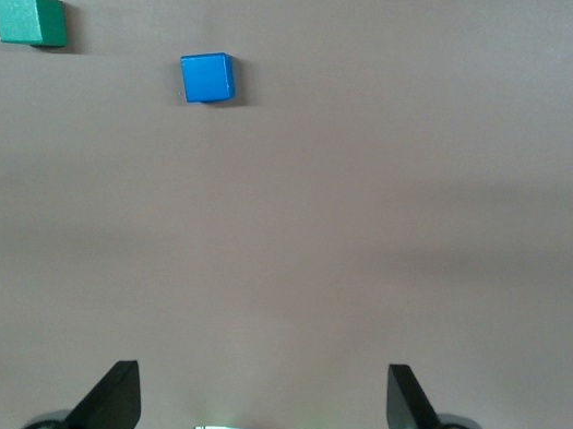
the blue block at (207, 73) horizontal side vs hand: left
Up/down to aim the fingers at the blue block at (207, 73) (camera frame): up
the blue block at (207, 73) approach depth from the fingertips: 0.328m
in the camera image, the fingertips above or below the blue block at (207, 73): below
